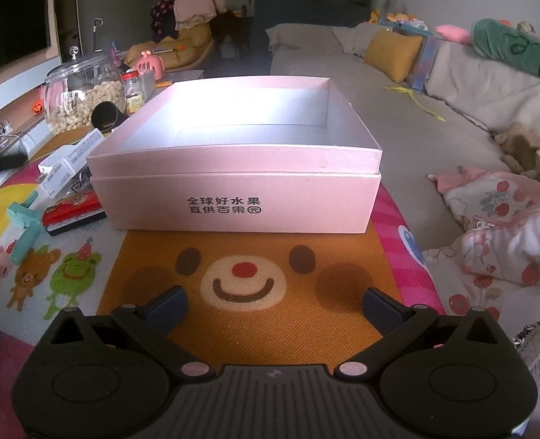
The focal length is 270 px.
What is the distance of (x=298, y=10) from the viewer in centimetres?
165.2

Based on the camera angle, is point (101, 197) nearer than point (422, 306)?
No

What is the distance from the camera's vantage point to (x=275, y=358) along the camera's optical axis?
0.126 m

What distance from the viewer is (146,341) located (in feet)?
0.210

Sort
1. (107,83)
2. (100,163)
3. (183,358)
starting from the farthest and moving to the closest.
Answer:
(107,83) > (100,163) > (183,358)

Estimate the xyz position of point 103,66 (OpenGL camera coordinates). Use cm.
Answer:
(-49.0, 45.2, -57.9)

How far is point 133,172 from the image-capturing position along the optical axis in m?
0.160

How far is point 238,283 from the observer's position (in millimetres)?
161

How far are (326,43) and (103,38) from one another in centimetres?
297.7

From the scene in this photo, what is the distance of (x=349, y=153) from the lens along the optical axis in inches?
5.92

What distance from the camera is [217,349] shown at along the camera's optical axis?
0.129m

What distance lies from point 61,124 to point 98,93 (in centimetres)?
14.1

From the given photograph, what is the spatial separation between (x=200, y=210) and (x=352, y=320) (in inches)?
4.74

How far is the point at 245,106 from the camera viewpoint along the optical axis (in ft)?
1.021

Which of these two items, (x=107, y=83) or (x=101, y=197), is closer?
(x=101, y=197)

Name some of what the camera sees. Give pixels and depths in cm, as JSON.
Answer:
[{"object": "large pink box", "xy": [234, 185], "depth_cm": 16.5}, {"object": "colourful cartoon play mat", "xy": [270, 307], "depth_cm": 14.9}, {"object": "red flat case", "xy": [73, 210], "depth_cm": 19.1}]

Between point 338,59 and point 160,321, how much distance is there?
154.7 centimetres

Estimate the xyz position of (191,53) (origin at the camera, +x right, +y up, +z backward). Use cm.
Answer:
(-59.7, 126.7, -169.3)
